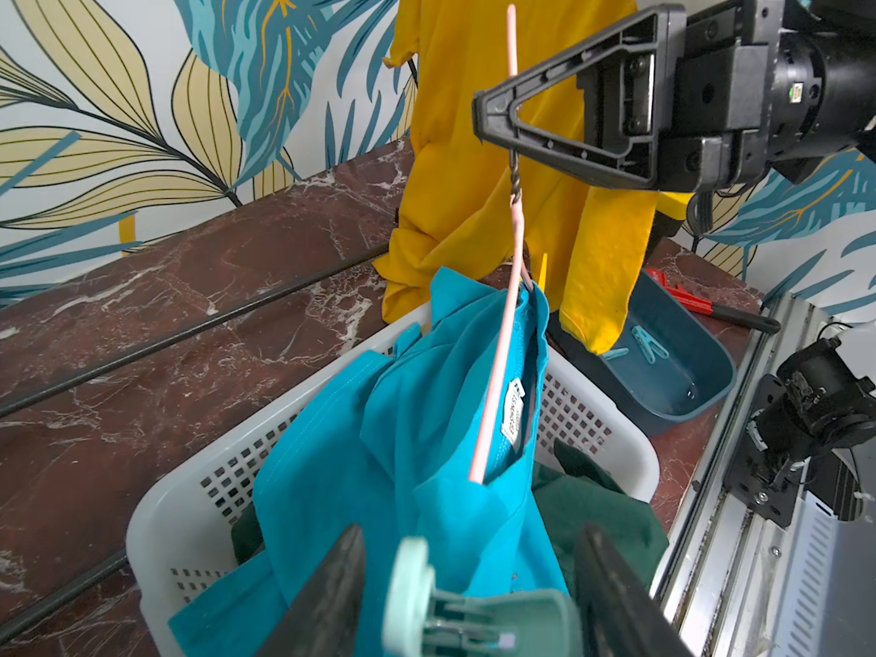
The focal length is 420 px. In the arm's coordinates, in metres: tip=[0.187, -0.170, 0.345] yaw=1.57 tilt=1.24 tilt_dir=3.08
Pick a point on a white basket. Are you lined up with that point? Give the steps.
White basket: at (179, 530)
Where the gripper would land if it went straight down: below the image
Gap right in the image: about -0.170 m
Gap up in the image: about 0.071 m
Image right, in the arm's axes = (cos(yaw), sin(yaw)) = (cos(1.57), sin(1.57)) = (0.001, 1.000)
Image up, in the arm's axes = (-sin(yaw), cos(yaw)) = (-1.000, 0.001)
Move = gap right * image right + gap up * image up = -0.170 * (0.001, 1.000) + 0.071 * (-1.000, 0.001) = (-0.071, -0.170) m
New position = tip + move = (0.187, -0.170) + (-0.071, -0.170) = (0.116, -0.340) m
Distance to move = sqrt((-0.071)^2 + (-0.170)^2) = 0.184 m
Lined up (within 0.02 m)? 0.184 >= 0.02, so no
